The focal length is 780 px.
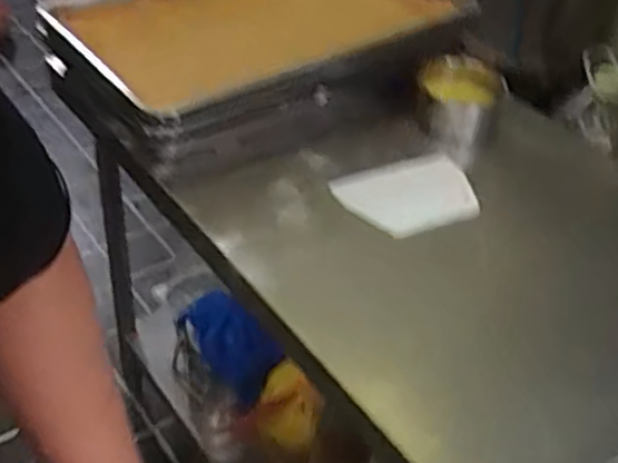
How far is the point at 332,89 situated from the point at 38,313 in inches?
28.66

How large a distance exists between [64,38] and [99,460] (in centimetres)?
78.5

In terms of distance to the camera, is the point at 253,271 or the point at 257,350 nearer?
the point at 253,271

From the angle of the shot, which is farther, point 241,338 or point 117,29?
point 117,29

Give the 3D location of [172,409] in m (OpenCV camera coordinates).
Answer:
(-0.245, 0.319, 1.405)

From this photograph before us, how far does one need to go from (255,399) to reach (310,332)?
0.49m

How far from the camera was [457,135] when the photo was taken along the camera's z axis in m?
1.10

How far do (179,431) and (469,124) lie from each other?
29.44 inches

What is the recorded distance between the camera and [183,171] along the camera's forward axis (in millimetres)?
1000

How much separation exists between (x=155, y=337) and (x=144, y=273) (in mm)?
341

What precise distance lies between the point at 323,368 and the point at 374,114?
18.40 inches

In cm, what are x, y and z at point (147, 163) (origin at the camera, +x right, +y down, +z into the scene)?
(-20.8, -8.9, 101.4)

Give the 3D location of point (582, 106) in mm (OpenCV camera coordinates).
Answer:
(681, -312, 1907)

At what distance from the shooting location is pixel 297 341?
80.3 cm

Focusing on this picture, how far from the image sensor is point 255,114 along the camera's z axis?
3.514 feet

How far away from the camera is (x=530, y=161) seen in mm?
1096

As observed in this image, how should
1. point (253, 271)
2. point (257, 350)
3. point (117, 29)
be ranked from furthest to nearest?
point (117, 29) → point (257, 350) → point (253, 271)

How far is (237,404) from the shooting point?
51.21 inches

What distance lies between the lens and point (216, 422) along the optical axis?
4.458 feet

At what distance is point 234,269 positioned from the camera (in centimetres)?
88.4

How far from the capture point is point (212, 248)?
91.0 cm

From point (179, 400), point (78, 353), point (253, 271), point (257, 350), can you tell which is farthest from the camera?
point (179, 400)
